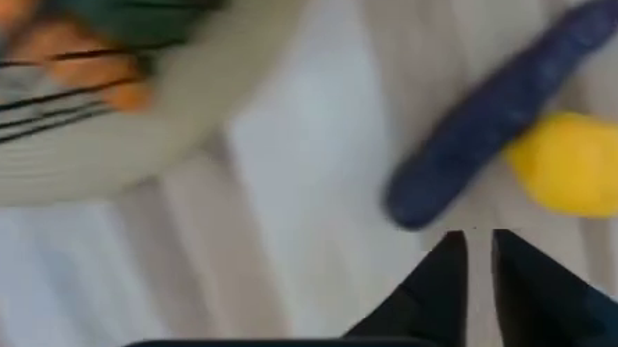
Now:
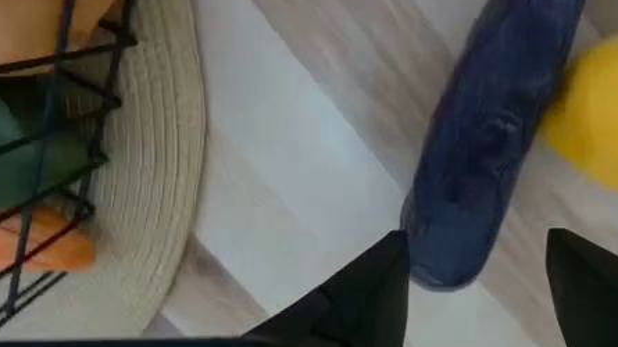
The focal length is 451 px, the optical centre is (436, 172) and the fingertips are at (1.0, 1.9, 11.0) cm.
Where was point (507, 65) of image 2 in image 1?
[506, 102]
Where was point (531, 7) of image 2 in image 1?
[531, 75]
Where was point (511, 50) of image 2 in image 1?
[511, 95]
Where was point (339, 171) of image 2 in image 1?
[357, 126]
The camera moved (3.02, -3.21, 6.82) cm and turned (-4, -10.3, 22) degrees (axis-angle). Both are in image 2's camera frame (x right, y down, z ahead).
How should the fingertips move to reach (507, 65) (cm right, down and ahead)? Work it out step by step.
Same point in image 1: (506, 102)
Lens distortion: small
Corrected for the turn = (506, 102) rotated by (4, 10.3, -22) degrees = (552, 28)
Disparity in x = 552 - 507 = 45 px
Pixels from centre = 552 - 436 = 116 px
Depth = (focal length * move right - pixels from centre * move ahead) / disparity = (451 * 3.02 - 116 * 6.82) / 45 = (1362.02 - 791.12) / 45 = 570.9 / 45 = 12.7 cm
Right of the camera = (x - centre x) * depth / focal length = (507 - 436) * 12.7 / 451 = 2.0 cm
Down from the camera = (y - centre y) * depth / focal length = (65 - 172) * 12.7 / 451 = -3.0 cm
From the fingertips = (right, down, depth) - fingertips = (2.0, -3.0, 12.7) - (1.0, 1.9, 11.0) = (1.0, -4.9, 1.7) cm
Between the fingers? no
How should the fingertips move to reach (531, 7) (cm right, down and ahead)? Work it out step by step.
Same point in image 1: (531, 75)
Lens distortion: small
Corrected for the turn = (531, 75) rotated by (4, 10.3, -22) degrees = (567, -10)
Disparity in x = 567 - 531 = 36 px
Pixels from centre = 567 - 436 = 131 px
Depth = (focal length * move right - pixels from centre * move ahead) / disparity = (451 * 3.02 - 131 * 6.82) / 36 = (1362.02 - 893.42) / 36 = 468.6 / 36 = 13.0 cm
Right of the camera = (x - centre x) * depth / focal length = (531 - 436) * 13.0 / 451 = 2.7 cm
Down from the camera = (y - centre y) * depth / focal length = (7 - 172) * 13.0 / 451 = -4.8 cm
From the fingertips = (right, down, depth) - fingertips = (2.7, -4.8, 13.0) - (1.0, 1.9, 11.0) = (1.7, -6.7, 2.0) cm
Between the fingers? no
